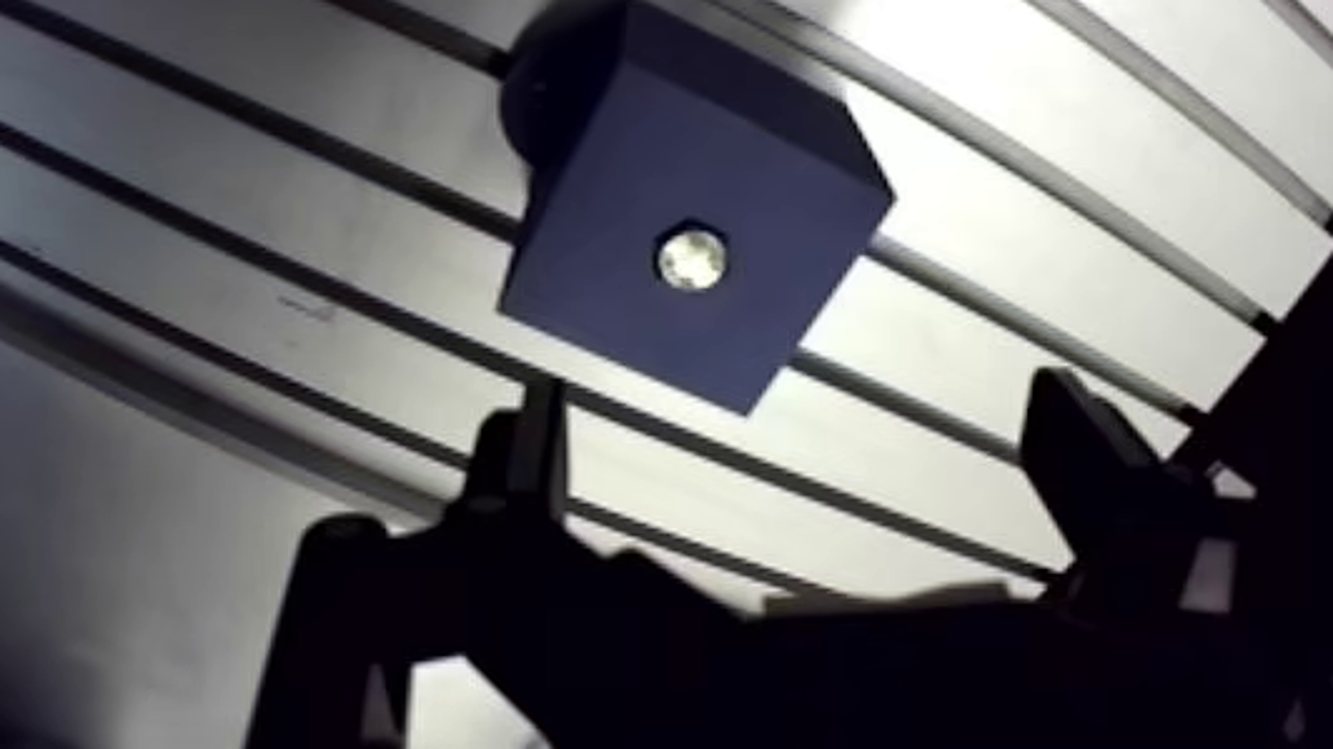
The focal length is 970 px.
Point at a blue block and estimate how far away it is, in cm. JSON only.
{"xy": [675, 136], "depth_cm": 22.0}
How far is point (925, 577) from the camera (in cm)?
39.0
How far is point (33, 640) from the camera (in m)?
0.425
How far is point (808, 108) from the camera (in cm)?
25.5
